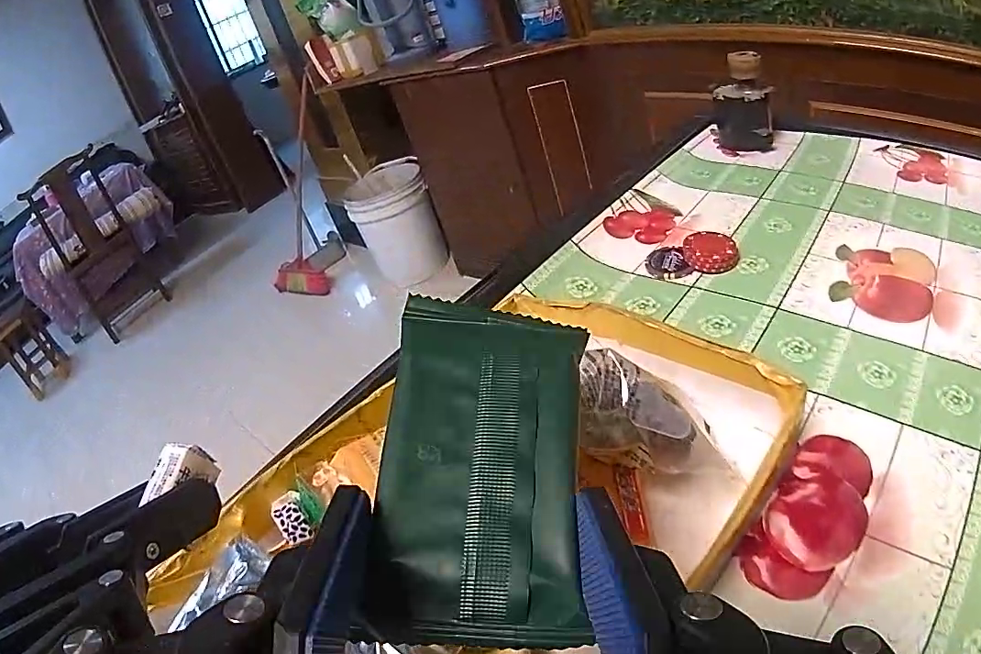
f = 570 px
After a horizontal flip of the image, would the dark bottle at 740,105 sit on the right side of the dark green packet at 470,561?
Answer:
No
To keep the dark green packet at 470,561 from colliding with the dark bottle at 740,105, which sideways direction in the image should it not be moved, left or right?
Answer:
Right
If the camera focused exactly on the dark green packet at 470,561, would the dark bottle at 740,105 be blurred because it lies behind the focus or in front of the focus?
Answer:
Behind the focus
Suppose the yellow tray at 751,404 gets nudged to the left in the picture; would it end up more centred?
Answer:
Yes
If one sentence says the yellow tray at 751,404 is not left of centre and another says the yellow tray at 751,404 is not right of centre, which sentence is correct, the first or the second?
Answer:
The first
